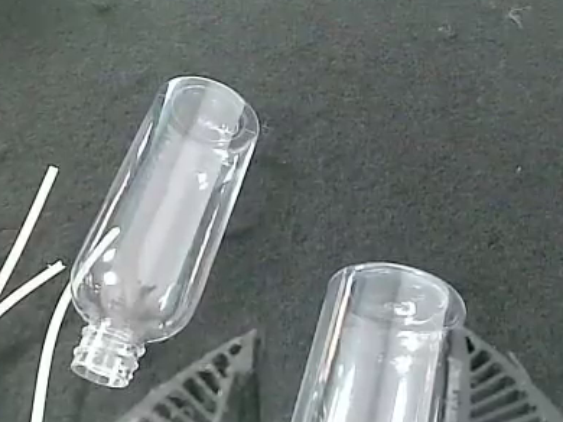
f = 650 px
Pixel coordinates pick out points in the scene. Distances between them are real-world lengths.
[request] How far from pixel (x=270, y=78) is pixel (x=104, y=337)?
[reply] around 133 millimeters
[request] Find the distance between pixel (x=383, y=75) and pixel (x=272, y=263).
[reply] around 95 millimeters
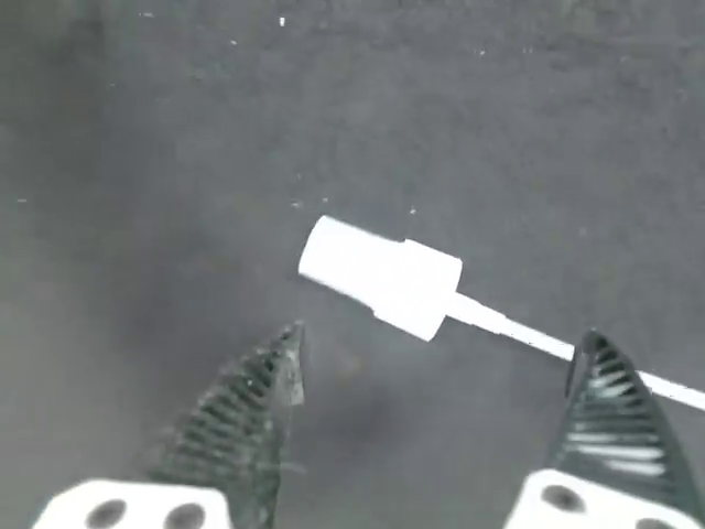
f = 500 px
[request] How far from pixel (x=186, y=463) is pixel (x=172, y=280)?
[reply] around 83 millimeters
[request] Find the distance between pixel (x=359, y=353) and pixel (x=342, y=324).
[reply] around 13 millimeters
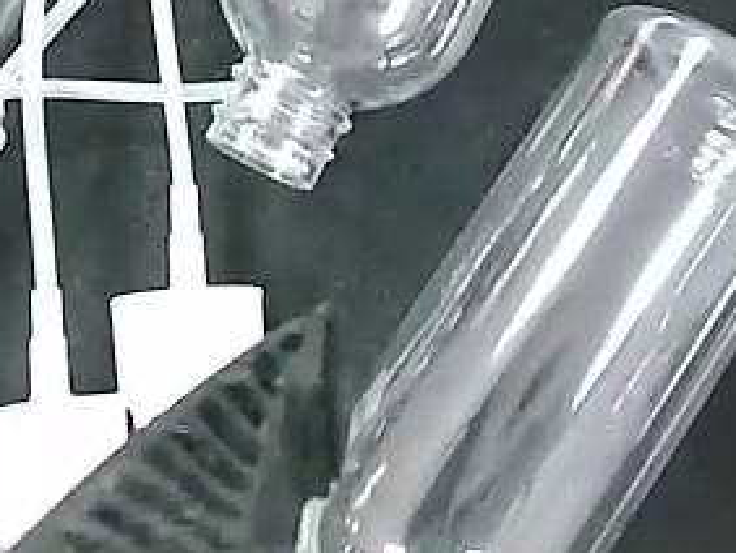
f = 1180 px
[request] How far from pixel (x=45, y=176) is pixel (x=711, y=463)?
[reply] around 117 millimeters
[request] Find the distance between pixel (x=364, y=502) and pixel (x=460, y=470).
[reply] around 13 millimeters
